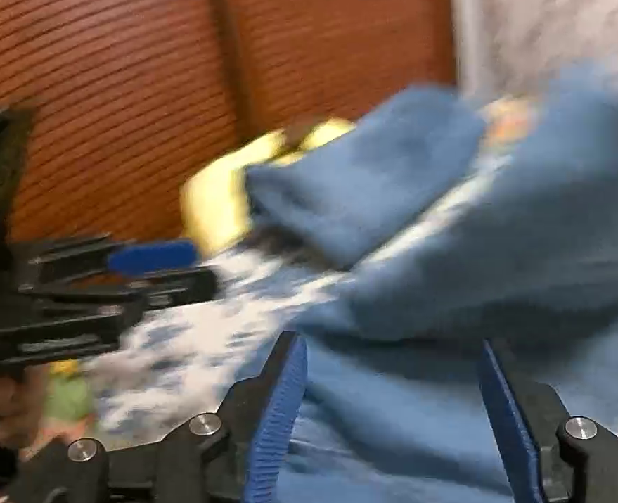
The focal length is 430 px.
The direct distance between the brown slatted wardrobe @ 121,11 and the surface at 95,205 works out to 374 millimetres.
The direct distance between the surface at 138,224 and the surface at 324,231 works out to 635 millimetres.
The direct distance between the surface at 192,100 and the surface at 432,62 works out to 751 millimetres.
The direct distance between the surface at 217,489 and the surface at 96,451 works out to 27 millimetres.
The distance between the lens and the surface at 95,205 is 787 millimetres.
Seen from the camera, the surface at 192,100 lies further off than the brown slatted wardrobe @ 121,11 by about 168 millimetres.
